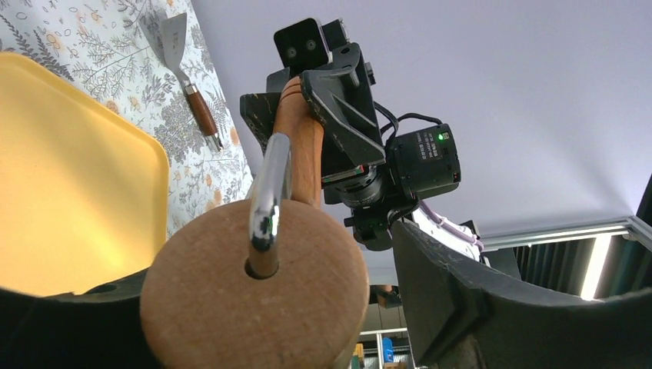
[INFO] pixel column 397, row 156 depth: 29.5 centimeters
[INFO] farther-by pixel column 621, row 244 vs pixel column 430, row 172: 234.0 centimeters
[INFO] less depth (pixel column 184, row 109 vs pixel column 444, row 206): Pixel column 184, row 109
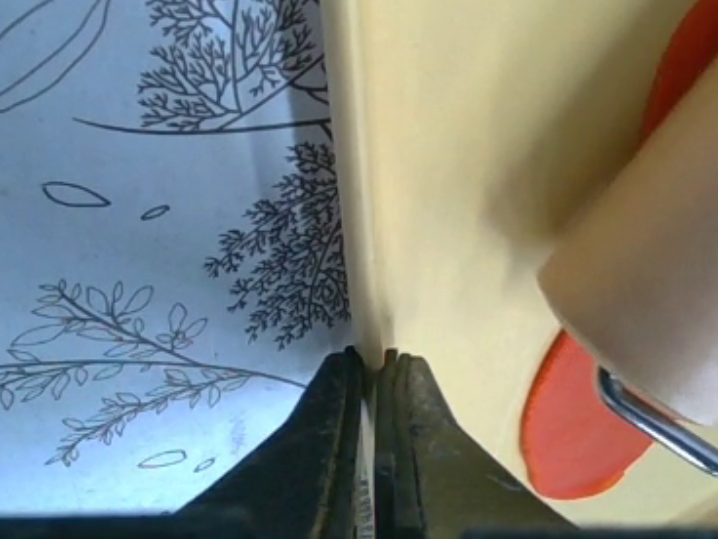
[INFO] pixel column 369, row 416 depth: 12.2 centimeters
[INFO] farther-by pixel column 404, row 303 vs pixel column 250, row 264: 2.0 centimeters
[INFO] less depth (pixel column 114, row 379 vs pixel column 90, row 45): Pixel column 90, row 45
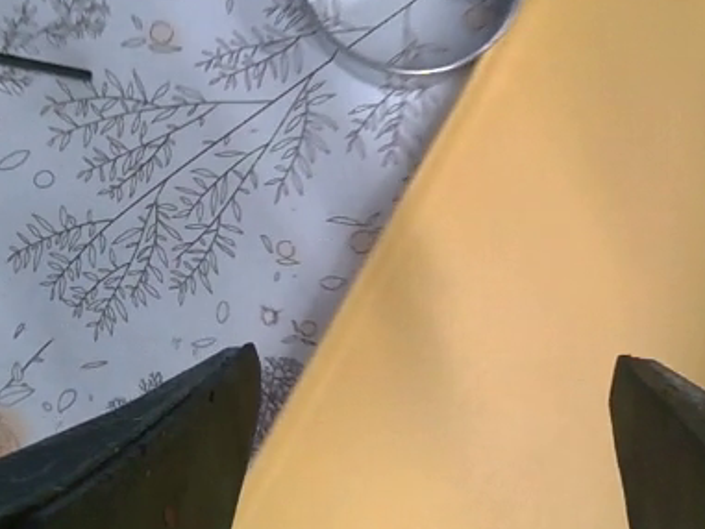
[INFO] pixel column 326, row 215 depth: 27.9 centimeters
